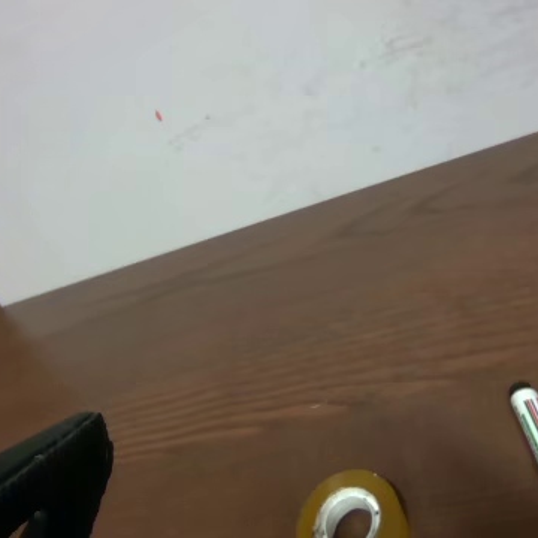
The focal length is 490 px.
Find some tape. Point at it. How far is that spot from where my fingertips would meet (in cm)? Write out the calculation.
Where the fingertips would meet: pixel (327, 441), depth ~ 9.5 cm
Tape: pixel (354, 490), depth ~ 25.2 cm
Ahead = object depth - fingertip depth = 25.2 - 9.5 = 15.7 cm
Right of the fingertips ~ 1.3 cm
Down from the fingertips ~ 8.2 cm
Straight-line distance = sqrt(ahead**2 + right**2 + down**2) = sqrt(15.7**2 + 1.3**2 + 8.2**2) = 17.8 cm
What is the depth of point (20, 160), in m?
0.57
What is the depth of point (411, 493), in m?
0.26
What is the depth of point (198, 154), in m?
0.57
